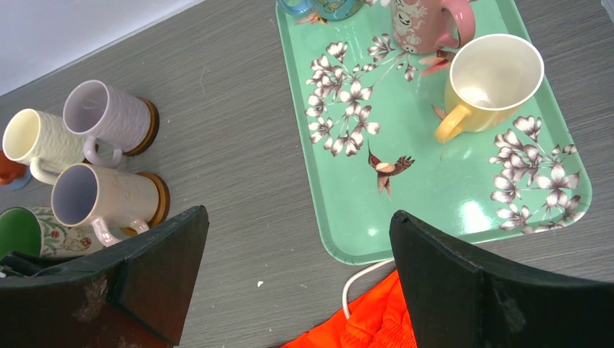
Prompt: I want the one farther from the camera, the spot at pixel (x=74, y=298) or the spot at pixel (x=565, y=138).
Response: spot at pixel (x=565, y=138)

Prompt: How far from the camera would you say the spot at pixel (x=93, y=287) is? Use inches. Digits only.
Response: 2.7

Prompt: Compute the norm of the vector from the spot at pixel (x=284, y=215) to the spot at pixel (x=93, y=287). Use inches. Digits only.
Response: 15.2

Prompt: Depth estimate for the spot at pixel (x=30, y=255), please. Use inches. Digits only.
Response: 16.3

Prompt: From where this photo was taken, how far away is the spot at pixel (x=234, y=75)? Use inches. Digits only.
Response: 20.6

